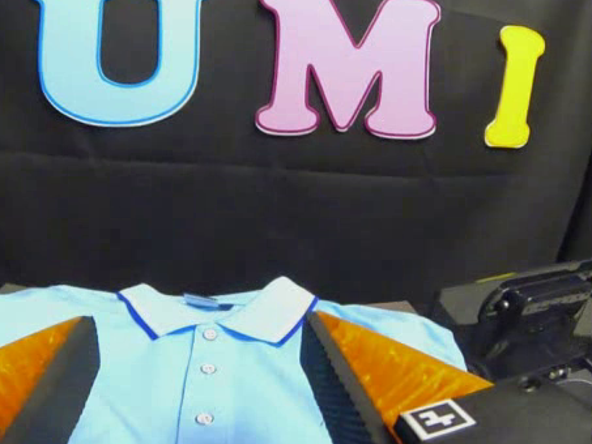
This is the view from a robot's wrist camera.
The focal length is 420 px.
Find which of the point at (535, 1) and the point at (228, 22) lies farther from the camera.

the point at (535, 1)

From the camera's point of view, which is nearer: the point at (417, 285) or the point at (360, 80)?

the point at (360, 80)

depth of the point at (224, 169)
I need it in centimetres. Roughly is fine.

approx. 74 cm

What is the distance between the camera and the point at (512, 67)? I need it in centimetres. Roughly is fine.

approx. 79 cm

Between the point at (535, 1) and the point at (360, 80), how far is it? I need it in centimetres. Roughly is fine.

approx. 54 cm

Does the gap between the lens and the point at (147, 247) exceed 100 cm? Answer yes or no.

no

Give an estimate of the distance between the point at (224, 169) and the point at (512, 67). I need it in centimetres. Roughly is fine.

approx. 68 cm

